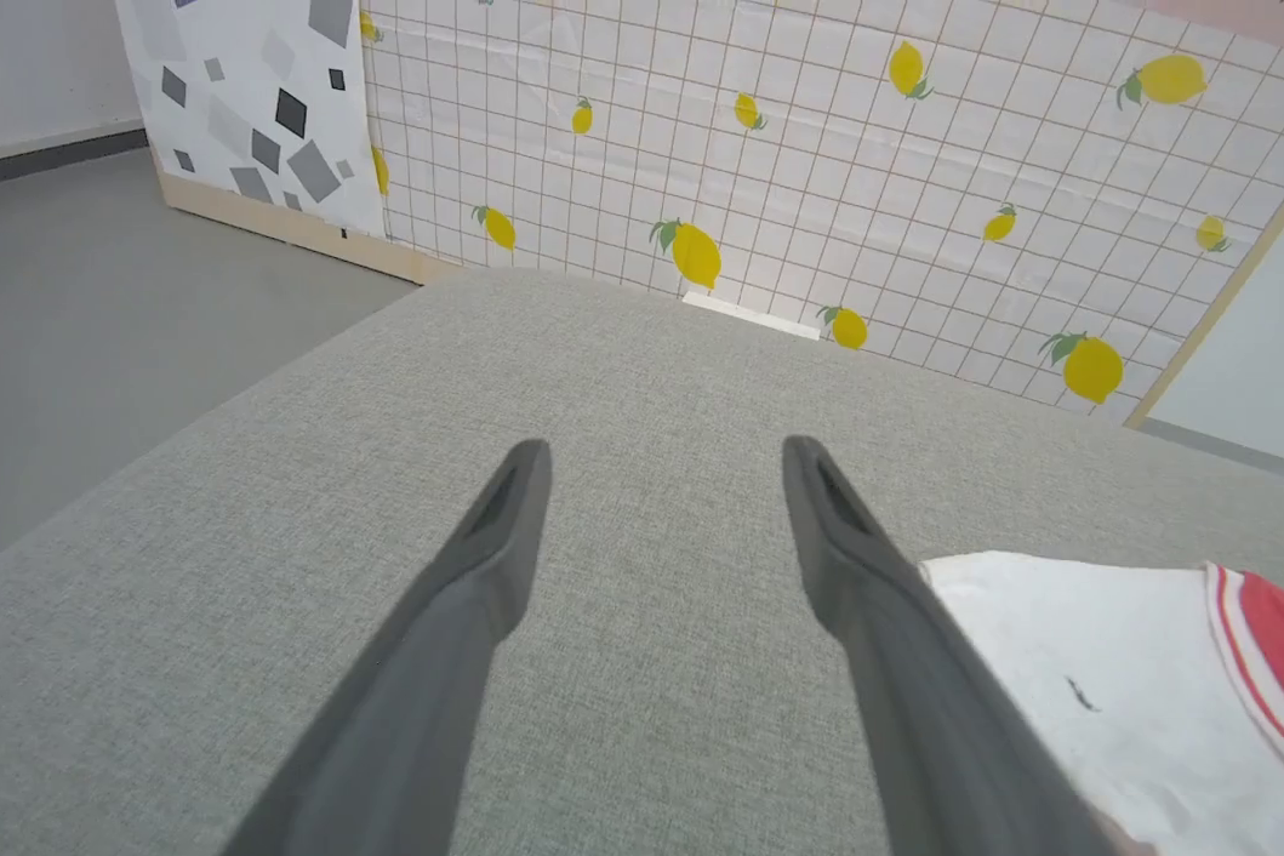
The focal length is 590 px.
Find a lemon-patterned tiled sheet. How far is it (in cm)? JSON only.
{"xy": [969, 180], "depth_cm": 74.6}
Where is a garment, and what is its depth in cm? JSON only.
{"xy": [1222, 711], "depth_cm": 20.1}
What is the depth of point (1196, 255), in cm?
71.1
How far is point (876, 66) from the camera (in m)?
0.71
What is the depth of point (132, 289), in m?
0.97
